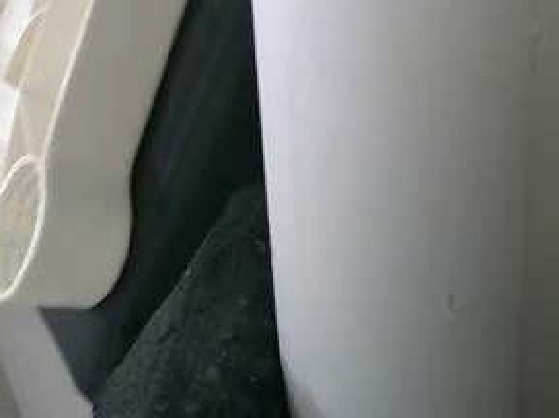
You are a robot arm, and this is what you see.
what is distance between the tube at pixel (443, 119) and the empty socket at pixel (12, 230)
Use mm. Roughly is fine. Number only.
220
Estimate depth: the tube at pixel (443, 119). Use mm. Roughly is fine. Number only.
56
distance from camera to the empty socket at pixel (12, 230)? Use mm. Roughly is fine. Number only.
255
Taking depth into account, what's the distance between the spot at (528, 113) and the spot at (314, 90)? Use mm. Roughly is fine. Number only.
16
